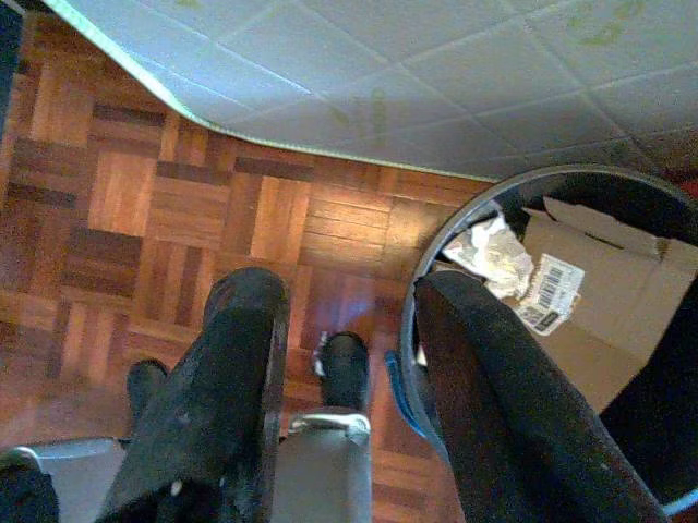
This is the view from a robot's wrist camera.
distance from camera to the barcode label at column 552, row 290 in inches?
Answer: 17.1
What is the depth value of the surface at column 243, row 96 in inches?
Answer: 17.5
Compare the depth of the surface at column 644, row 123 and the surface at column 470, row 161; which is closer to the camera?
Answer: surface at column 644, row 123
how far between the surface at column 470, row 161 and the barcode label at column 552, row 290
Answer in inches.
Answer: 7.2
How far does the surface at column 226, row 121 lie from the point of view of this shot in inches?
Answer: 22.2
